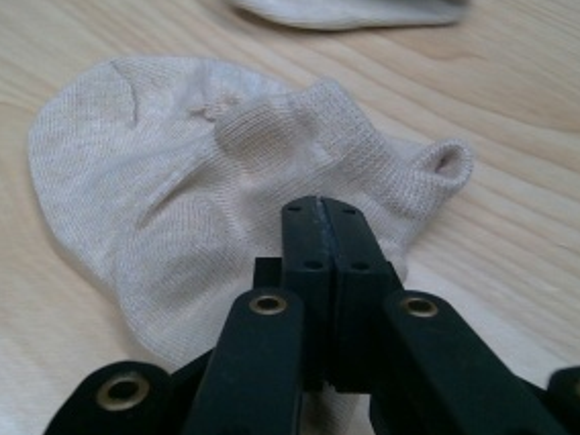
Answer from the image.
Between the spot at [436, 113] and the spot at [164, 131], the one more in the foreground is the spot at [164, 131].
Of the spot at [395, 315] and the spot at [121, 195], the shallower in depth is the spot at [395, 315].
Seen from the camera, the spot at [472, 31] lies at a depth of 16.6 centimetres.
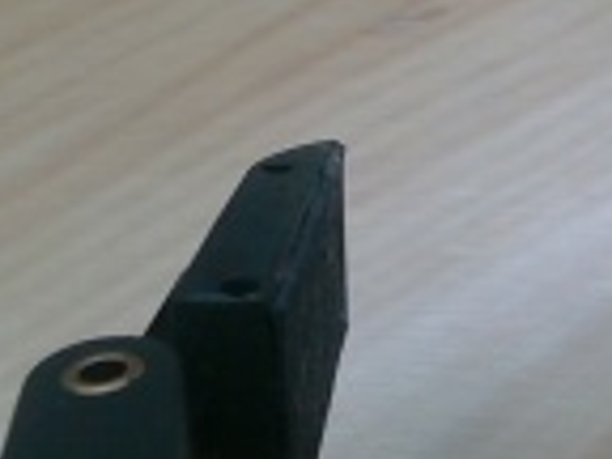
Between the spot at [563, 320] and the spot at [274, 184], the one more in the foreground is the spot at [274, 184].
Of the spot at [312, 99] and the spot at [546, 401], the shallower in depth is the spot at [546, 401].
Seen from the camera, the spot at [240, 367] lies at a depth of 7.7 centimetres.
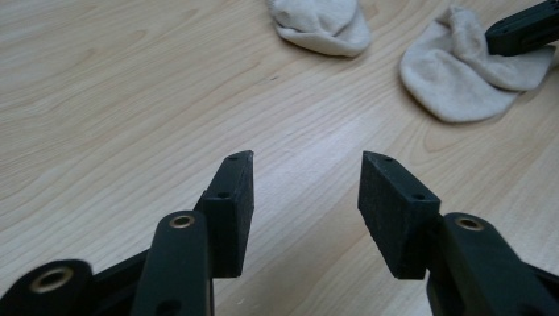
Between the spot at [471, 115] and the spot at [95, 302], the one more in the foreground is the spot at [95, 302].
Of the spot at [306, 196] and the spot at [222, 91], the shallower in depth is the spot at [306, 196].
Seen from the camera, the spot at [539, 146] lies at a depth of 17.6 centimetres.
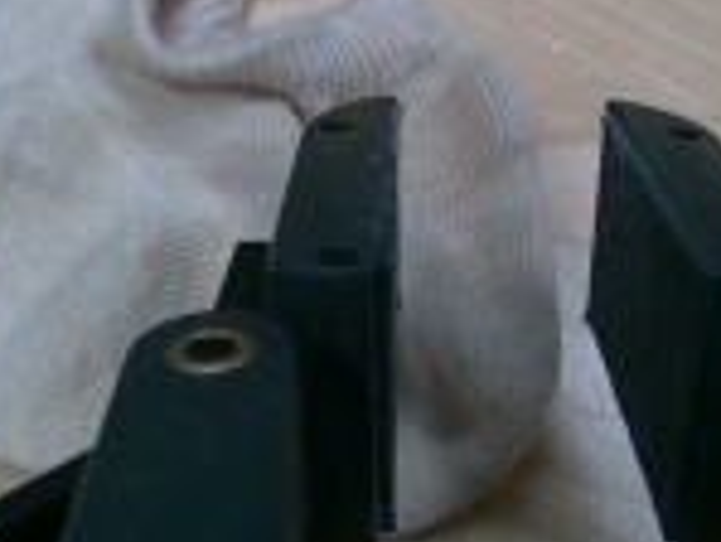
Between the spot at [278, 133] and the spot at [462, 2], the one more in the foreground is the spot at [278, 133].
Of the spot at [89, 408] and the spot at [360, 316], the shallower in depth is the spot at [360, 316].
Seen from the camera, the spot at [292, 254] lies at a depth of 7.4 centimetres.
